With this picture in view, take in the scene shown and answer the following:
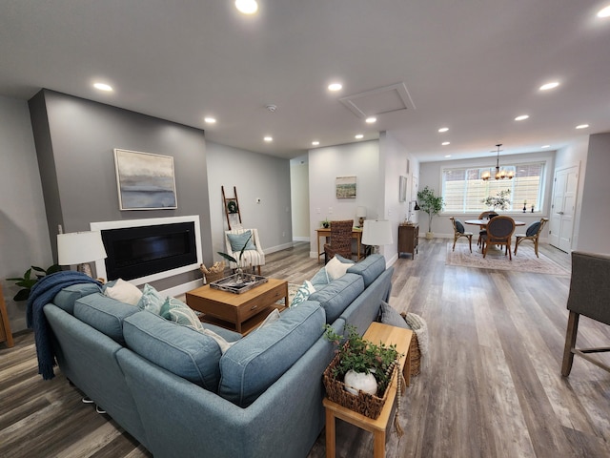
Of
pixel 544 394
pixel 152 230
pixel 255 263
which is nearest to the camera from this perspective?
pixel 544 394

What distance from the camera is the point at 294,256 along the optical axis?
6.18 metres

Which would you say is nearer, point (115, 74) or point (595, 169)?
point (115, 74)

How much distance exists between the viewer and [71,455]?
143cm

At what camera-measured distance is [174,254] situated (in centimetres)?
379

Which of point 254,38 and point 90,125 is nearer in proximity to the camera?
point 254,38

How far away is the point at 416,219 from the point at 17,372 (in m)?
9.19

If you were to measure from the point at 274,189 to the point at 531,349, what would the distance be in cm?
573

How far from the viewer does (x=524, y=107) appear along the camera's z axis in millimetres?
3303

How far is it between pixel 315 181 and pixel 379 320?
415 cm

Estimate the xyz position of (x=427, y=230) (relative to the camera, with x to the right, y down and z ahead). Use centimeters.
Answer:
(432, 5, 866)

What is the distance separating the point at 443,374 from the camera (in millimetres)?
2020

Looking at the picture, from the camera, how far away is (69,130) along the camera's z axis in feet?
8.81

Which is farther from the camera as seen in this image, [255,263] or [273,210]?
[273,210]

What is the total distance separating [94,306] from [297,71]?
95.3 inches

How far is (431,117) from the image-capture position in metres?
3.69

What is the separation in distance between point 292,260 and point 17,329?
4.25m

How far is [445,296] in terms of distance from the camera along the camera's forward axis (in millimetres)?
3539

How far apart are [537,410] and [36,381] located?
150 inches

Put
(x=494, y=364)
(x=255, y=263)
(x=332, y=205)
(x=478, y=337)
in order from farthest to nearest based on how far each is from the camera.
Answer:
1. (x=332, y=205)
2. (x=255, y=263)
3. (x=478, y=337)
4. (x=494, y=364)

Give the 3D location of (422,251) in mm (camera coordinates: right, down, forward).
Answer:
(3060, 582, 6387)

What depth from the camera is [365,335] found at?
1.82 metres

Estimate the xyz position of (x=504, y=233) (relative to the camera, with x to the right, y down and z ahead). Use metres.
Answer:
(4.40, 0.09, 5.42)
